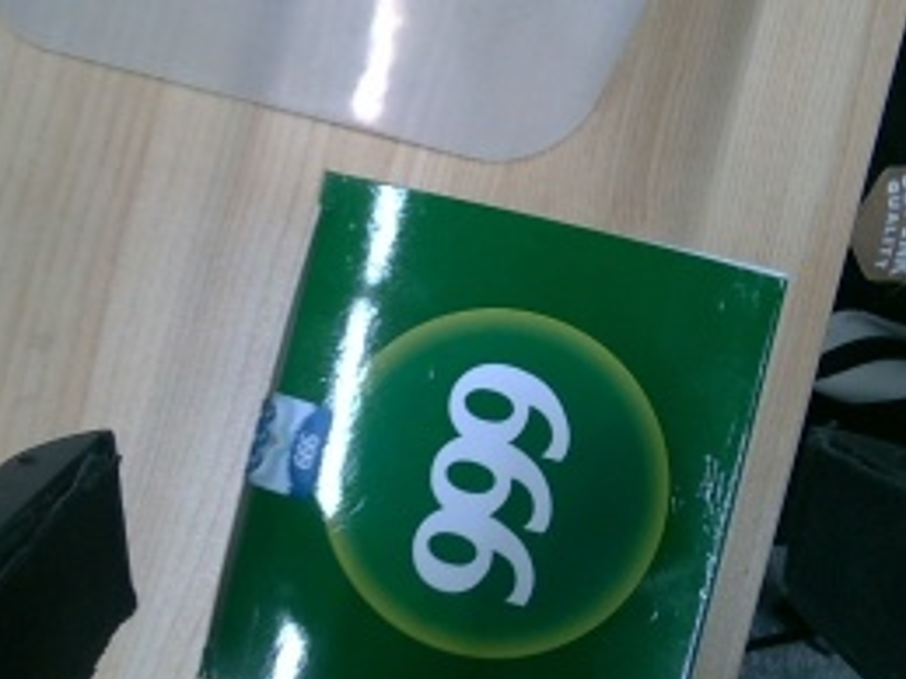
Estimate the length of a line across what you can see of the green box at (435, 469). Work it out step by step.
True span ≈ 7.5 cm
Edge pixels: (262, 426), (723, 542)
Span in pixels = √((723 - 262)² + (542 - 426)²) = 475 px
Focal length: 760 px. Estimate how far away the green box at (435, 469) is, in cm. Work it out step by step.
Depth = focal length · true span / span in pixels = 760 · 7.5 / 475 = 12.0 cm
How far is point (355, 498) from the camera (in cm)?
12.1
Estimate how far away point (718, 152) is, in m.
0.196
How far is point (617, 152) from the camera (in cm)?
19.8
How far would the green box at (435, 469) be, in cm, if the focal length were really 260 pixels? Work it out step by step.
Depth = focal length · true span / span in pixels = 260 · 7.5 / 475 = 4.1 cm
